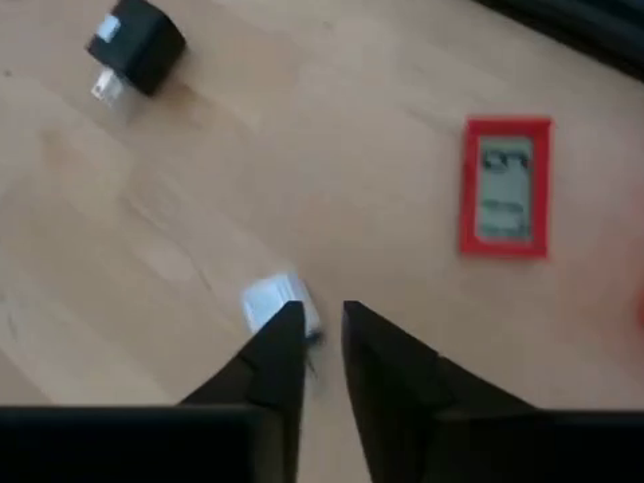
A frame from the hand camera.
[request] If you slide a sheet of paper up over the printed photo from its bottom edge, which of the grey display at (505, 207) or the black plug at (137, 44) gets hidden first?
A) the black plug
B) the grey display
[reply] B
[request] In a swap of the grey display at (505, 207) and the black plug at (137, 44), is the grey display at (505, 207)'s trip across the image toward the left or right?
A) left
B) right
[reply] A
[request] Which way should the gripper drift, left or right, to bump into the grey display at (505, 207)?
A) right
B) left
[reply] A
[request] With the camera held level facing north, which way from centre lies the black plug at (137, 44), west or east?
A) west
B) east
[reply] A
